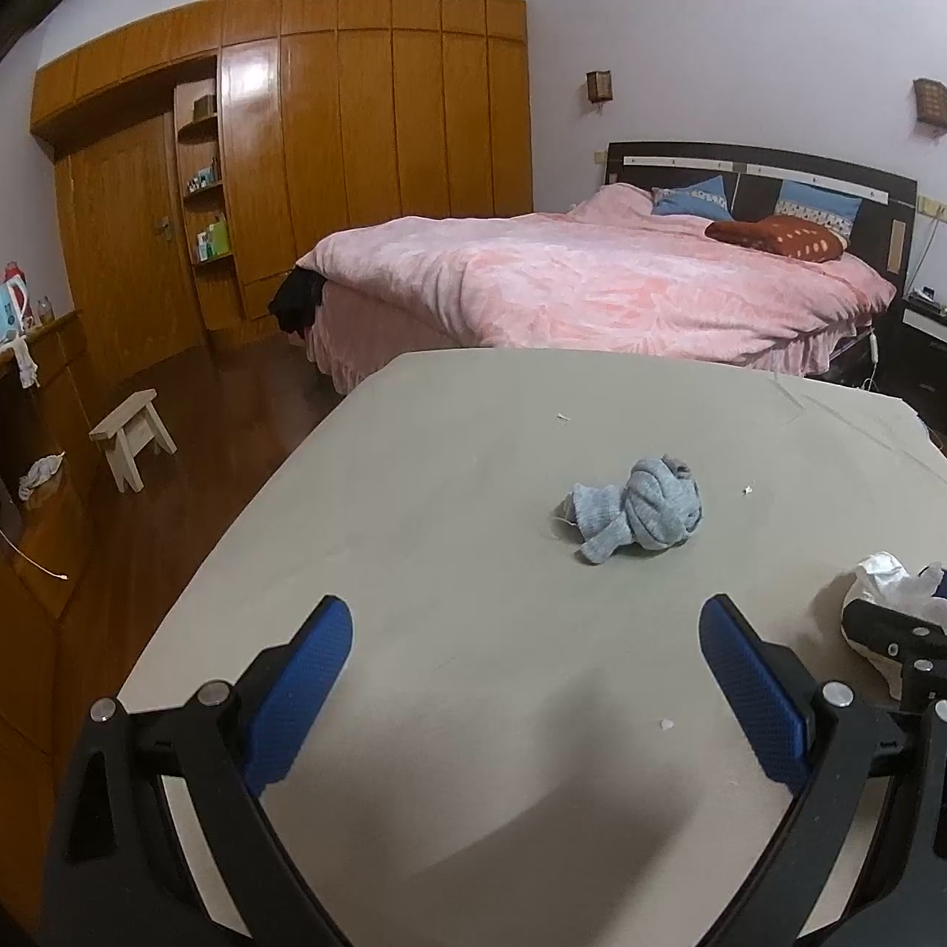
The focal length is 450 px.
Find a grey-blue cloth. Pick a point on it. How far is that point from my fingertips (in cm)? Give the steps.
Where the fingertips would meet: at (525, 598), depth ≈ 13.1 cm
Grey-blue cloth: at (655, 511), depth ≈ 20.2 cm
Ahead = object depth - fingertip depth = 20.2 - 13.1 = 7.1 cm
Right of the fingertips ≈ 6.0 cm
Down from the fingertips ≈ -2.1 cm
Straight-line distance = sqrt(ahead^2 + right^2 + down^2) = sqrt(7.1^2 + 6.0^2 + (-2.1)^2) = 9.5 cm
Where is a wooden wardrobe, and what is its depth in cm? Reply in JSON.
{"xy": [358, 113], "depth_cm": 204.3}
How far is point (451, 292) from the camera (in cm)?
65.4
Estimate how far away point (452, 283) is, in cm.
65.2
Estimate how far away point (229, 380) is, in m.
1.923
